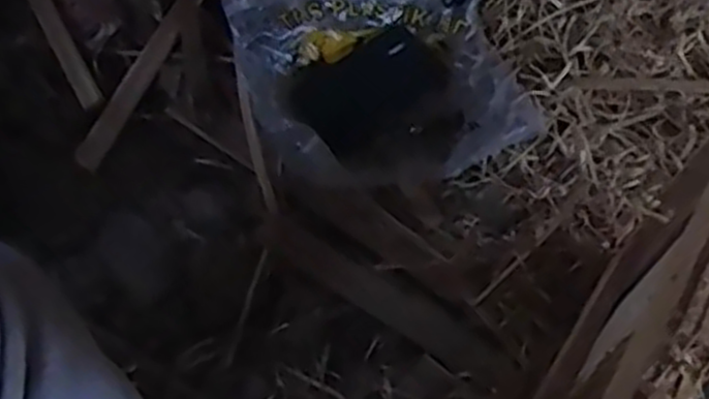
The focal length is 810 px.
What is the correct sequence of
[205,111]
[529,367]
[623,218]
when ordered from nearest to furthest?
[529,367]
[623,218]
[205,111]

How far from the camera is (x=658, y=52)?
2.637 feet

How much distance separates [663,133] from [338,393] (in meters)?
0.400

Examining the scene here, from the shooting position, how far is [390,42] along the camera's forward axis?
842mm

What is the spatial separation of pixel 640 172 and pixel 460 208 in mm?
177

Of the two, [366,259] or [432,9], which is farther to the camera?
[432,9]

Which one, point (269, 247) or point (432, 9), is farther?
point (432, 9)

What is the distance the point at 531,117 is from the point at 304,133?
0.236m

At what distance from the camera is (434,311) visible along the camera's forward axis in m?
0.730

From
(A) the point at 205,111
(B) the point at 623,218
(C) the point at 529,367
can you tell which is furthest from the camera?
(A) the point at 205,111

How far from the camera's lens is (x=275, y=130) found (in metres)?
0.734

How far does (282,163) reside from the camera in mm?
777

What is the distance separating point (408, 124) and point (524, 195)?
0.136 meters

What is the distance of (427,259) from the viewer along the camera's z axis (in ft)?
2.465

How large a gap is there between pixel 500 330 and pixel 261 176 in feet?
0.866

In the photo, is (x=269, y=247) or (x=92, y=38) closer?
(x=269, y=247)

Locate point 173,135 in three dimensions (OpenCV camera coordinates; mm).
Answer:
(-183, -64, 825)

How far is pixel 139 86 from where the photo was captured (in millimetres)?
829

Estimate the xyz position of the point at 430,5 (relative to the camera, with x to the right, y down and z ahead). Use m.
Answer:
(0.081, -0.207, 0.860)

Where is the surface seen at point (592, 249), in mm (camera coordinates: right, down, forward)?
(226, 47, 762)

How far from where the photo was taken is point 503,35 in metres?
0.849

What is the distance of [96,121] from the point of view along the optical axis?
808 millimetres

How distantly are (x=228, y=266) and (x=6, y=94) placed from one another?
282 mm
